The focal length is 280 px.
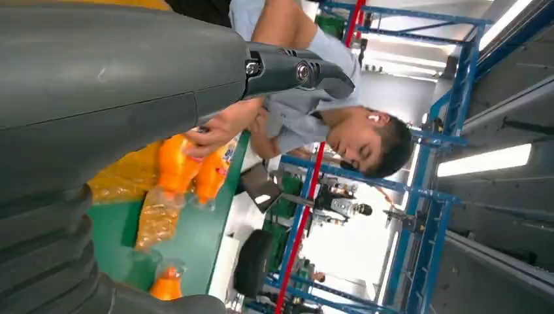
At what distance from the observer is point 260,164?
3.327 feet

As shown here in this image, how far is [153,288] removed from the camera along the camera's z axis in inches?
21.33

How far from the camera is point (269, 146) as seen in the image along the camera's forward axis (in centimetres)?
92.0

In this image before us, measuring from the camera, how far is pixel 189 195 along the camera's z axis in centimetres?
62.0
